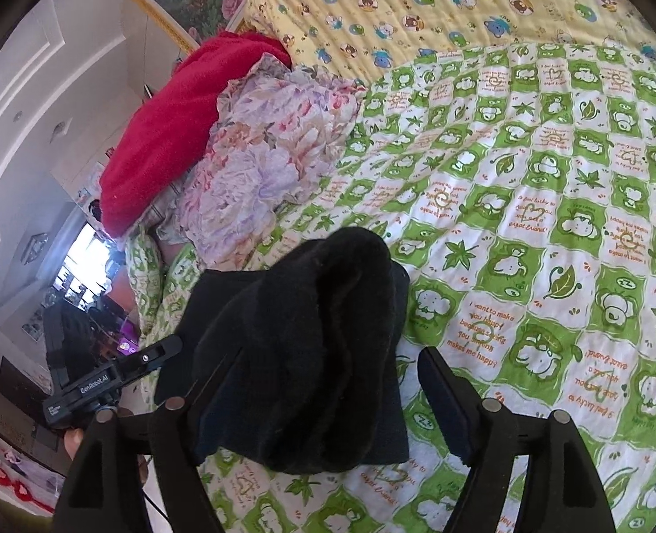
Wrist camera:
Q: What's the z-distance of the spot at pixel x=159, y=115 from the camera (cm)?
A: Around 39.0 cm
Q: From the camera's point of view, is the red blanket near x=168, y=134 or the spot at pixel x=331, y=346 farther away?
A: The red blanket near x=168, y=134
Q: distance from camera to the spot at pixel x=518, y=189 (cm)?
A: Around 16.6 cm
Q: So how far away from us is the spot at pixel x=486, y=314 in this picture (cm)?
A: Around 13.9 cm
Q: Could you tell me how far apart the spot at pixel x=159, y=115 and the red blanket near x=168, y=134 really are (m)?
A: Around 0.064 m
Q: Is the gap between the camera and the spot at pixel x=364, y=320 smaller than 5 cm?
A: No
